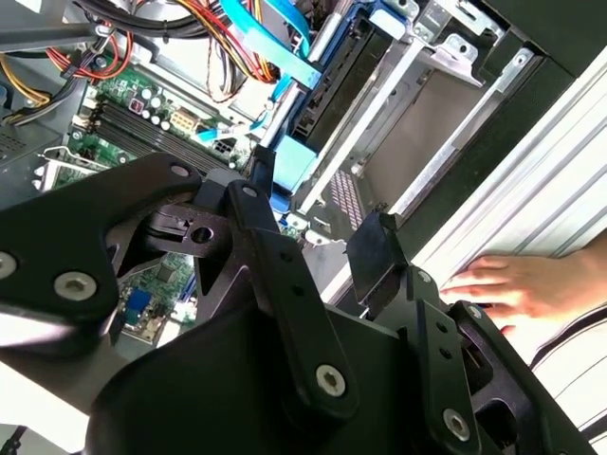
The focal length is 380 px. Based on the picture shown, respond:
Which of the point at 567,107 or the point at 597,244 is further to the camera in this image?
the point at 597,244

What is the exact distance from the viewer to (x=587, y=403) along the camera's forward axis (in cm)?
44.0

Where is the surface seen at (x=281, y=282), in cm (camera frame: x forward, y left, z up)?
(7.9, 0.4, -1.2)

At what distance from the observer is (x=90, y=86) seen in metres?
0.32

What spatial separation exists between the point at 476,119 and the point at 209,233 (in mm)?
145

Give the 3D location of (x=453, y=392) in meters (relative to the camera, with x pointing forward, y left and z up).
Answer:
(0.075, -0.031, -0.034)

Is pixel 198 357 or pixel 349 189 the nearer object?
pixel 198 357

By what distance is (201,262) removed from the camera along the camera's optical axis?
0.11 m

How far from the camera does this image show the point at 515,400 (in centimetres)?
9.2

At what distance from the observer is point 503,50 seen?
16.7 cm

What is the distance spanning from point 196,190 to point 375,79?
128 mm

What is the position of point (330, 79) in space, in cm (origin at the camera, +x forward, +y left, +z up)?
(18.9, -1.4, 7.4)

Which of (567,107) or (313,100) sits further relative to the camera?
(567,107)

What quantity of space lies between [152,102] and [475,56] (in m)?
0.26

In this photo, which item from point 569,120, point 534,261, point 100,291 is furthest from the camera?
point 534,261

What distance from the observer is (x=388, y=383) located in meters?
0.08

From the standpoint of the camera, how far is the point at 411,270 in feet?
0.40

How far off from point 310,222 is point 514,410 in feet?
0.51

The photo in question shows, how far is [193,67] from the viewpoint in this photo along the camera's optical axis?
1.066 feet

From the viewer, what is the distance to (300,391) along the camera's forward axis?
2.34 inches

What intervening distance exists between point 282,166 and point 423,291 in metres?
0.12

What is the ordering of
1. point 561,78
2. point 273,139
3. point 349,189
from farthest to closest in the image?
1. point 349,189
2. point 273,139
3. point 561,78

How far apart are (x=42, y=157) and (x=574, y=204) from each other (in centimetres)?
52.1
